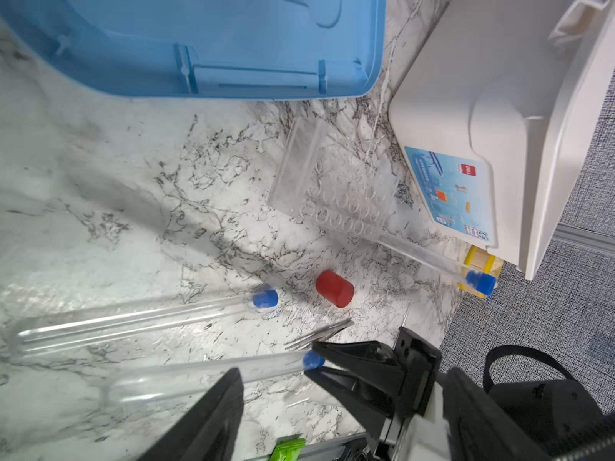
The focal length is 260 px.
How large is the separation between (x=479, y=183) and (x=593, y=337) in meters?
0.739

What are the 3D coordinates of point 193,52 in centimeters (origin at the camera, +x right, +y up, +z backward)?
(-6.6, 9.9, -16.7)

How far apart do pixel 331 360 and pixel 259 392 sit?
0.128m

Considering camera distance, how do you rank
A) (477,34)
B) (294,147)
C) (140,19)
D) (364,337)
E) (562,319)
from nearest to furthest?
(140,19) → (294,147) → (477,34) → (364,337) → (562,319)

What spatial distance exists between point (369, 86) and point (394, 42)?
0.075 m

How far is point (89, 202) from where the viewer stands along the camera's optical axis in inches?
6.46

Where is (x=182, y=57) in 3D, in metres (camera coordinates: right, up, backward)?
(-0.071, 0.094, -0.163)

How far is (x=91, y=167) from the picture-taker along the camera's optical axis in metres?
0.160

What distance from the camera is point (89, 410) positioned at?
0.196 metres

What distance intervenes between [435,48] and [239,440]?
0.467 metres

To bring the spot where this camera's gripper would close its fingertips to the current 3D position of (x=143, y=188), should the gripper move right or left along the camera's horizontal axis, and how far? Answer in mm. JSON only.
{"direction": "left", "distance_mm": 113}

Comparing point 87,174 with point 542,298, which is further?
point 542,298

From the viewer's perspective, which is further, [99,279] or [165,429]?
[165,429]

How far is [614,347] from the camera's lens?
21.95 inches

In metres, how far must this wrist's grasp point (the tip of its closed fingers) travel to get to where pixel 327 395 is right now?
0.348

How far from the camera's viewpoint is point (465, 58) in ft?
0.778

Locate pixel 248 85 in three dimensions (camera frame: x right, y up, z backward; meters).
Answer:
(-0.039, 0.095, -0.189)

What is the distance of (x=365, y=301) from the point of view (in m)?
0.385

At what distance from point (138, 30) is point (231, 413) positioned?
7.00 inches

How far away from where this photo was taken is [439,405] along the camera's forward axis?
6.8cm

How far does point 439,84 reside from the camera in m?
0.246

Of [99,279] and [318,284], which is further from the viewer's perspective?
[318,284]

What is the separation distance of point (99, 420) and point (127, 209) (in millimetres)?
145

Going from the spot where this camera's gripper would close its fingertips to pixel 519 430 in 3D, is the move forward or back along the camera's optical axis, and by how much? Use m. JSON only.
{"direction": "back", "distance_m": 0.039}

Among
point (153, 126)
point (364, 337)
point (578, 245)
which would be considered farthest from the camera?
point (578, 245)

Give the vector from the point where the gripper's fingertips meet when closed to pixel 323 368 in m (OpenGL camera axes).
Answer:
(0.003, -0.062, -0.134)

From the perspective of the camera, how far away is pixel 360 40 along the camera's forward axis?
23.8 cm
